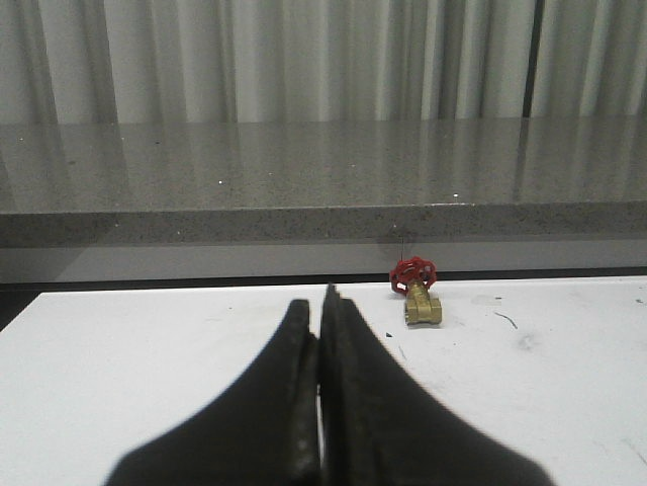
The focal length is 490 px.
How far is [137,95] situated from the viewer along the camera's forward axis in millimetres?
1056

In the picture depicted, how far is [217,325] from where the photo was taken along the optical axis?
1.653 ft

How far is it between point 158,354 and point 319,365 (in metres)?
0.39

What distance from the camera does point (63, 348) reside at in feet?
1.54

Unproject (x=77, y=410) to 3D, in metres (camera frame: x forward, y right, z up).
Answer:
(0.390, -0.193, -0.148)

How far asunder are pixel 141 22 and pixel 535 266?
0.88 m

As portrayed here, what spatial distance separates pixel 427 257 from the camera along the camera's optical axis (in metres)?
0.59

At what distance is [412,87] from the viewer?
1.01 m

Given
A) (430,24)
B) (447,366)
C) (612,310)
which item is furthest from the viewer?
(430,24)

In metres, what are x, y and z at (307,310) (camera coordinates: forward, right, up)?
(0.117, -0.004, -0.021)

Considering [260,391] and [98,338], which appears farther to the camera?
[98,338]

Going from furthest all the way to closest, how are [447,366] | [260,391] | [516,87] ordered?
[516,87], [447,366], [260,391]

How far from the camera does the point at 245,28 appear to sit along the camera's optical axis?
0.97m

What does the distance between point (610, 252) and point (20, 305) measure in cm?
67.9

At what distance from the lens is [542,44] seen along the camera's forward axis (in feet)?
3.33

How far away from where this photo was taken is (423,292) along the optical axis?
51.1cm

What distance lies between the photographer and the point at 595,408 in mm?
383

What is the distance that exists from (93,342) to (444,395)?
0.33 m

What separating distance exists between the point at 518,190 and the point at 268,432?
0.59m

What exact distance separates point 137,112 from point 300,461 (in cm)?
111.4

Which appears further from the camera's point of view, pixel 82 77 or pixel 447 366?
pixel 82 77

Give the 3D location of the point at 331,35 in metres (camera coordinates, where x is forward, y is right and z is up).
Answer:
(0.973, 0.013, 0.360)
